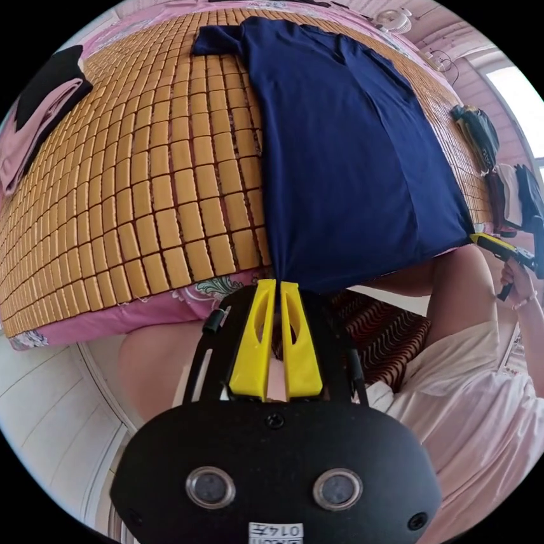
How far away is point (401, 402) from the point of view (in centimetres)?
20.5

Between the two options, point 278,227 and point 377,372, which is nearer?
point 278,227

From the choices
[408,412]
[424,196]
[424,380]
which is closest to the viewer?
[408,412]

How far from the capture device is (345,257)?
230 millimetres

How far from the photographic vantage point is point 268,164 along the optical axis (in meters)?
0.200

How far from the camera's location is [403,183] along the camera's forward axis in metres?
0.247

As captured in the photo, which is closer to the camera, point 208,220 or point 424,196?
point 208,220

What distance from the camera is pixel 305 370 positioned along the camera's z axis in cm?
6.5

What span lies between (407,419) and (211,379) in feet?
1.080

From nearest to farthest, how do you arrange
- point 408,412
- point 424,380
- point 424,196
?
point 408,412
point 424,380
point 424,196

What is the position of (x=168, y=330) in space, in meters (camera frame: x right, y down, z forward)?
(-0.148, 0.080, 0.221)

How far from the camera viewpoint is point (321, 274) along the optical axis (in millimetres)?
225

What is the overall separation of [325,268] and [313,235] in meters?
0.045

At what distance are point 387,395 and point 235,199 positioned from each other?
397 mm

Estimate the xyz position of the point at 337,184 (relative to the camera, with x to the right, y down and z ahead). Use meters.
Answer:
(0.089, -0.121, 0.220)

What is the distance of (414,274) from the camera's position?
48.3cm

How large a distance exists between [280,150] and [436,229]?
13.85 inches

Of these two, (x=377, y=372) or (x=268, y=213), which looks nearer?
(x=268, y=213)

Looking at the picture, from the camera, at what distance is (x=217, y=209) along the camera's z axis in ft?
0.650

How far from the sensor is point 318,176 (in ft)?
0.703

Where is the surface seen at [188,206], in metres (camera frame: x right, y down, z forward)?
(-0.098, -0.077, 0.190)

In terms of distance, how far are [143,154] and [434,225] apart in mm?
520
